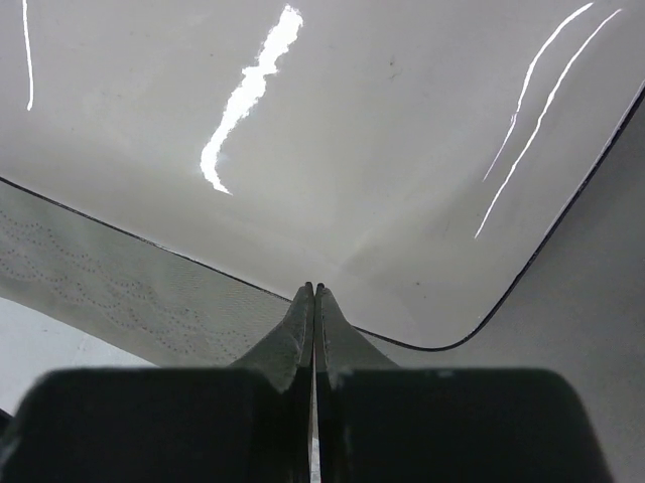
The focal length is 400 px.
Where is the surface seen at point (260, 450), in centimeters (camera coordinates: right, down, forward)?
(-0.6, 2.1, 4.0)

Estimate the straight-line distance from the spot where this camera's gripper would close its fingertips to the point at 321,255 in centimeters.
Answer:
3.4

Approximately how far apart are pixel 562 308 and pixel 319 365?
0.469 feet

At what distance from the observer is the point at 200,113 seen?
164mm

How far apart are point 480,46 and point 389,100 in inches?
1.35

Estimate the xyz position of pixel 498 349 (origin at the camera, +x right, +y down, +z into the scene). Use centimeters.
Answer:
(8.6, 5.2, 18.9)

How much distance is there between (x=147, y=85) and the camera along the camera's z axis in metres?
0.165

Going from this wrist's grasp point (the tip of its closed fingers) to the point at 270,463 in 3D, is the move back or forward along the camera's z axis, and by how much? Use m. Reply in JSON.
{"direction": "back", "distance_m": 0.102}

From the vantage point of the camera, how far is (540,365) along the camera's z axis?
7.38 inches

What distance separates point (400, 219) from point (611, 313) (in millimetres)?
101

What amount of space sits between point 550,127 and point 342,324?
0.104 metres

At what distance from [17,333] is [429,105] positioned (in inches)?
12.55

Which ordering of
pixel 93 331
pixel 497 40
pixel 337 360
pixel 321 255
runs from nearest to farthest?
pixel 337 360 → pixel 497 40 → pixel 321 255 → pixel 93 331

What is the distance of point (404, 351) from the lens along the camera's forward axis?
198 mm

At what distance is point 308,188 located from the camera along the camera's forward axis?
0.167m

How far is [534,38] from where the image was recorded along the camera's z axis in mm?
127

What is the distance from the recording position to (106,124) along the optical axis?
0.176m

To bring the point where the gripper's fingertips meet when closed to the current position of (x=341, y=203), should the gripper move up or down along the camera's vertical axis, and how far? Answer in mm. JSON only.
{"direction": "up", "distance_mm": 37}

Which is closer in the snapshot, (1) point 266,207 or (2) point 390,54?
(2) point 390,54

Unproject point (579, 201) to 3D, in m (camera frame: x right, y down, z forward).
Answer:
(0.102, -0.016, 0.154)

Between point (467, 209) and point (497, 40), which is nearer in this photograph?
point (497, 40)

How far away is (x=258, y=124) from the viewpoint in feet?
0.526

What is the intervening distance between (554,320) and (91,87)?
231 millimetres

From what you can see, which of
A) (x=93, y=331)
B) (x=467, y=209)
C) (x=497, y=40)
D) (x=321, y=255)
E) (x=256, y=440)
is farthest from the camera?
(x=93, y=331)

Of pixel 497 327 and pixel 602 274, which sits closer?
pixel 602 274

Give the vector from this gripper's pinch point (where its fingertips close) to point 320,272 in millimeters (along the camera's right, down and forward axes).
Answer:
(2, -7, 35)

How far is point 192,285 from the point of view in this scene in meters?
0.215
